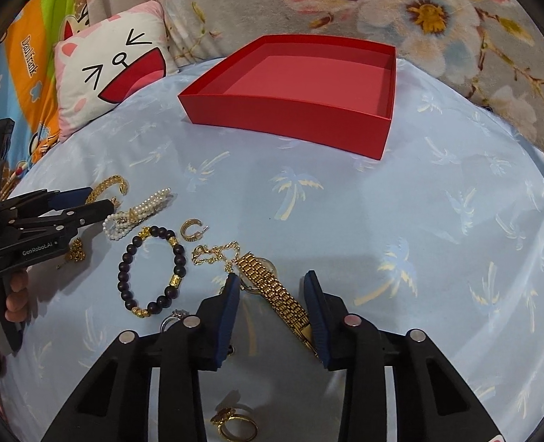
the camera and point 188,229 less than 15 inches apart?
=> yep
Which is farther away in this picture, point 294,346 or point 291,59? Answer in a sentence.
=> It's point 291,59.
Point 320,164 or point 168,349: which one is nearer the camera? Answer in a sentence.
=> Point 168,349 is in front.
